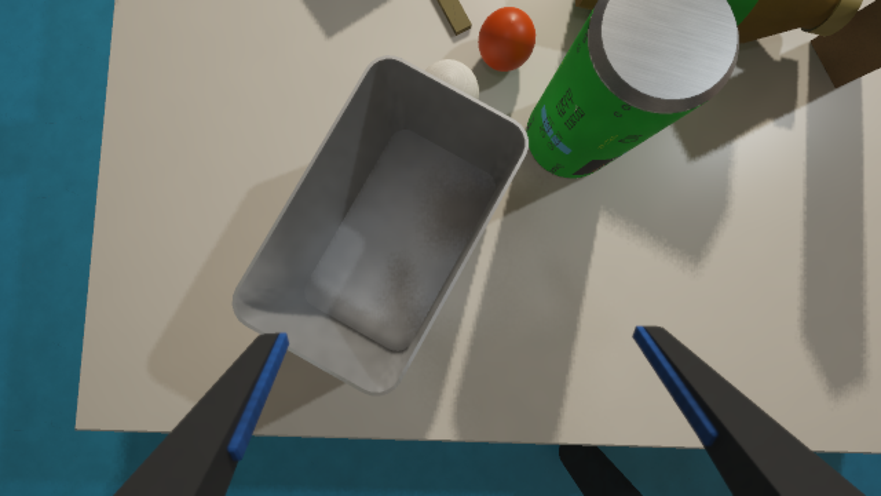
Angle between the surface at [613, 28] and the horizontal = 0 degrees
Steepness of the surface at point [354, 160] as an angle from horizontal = 90 degrees
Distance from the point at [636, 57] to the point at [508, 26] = 0.114 m
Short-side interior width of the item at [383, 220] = 0.086 m
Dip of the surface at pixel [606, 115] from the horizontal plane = 90 degrees
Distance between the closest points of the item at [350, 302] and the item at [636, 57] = 0.031 m
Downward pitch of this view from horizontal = 86 degrees
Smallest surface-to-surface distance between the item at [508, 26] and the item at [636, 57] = 0.026 m
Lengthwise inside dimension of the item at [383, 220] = 0.146 m
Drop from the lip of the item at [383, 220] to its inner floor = 0.093 m
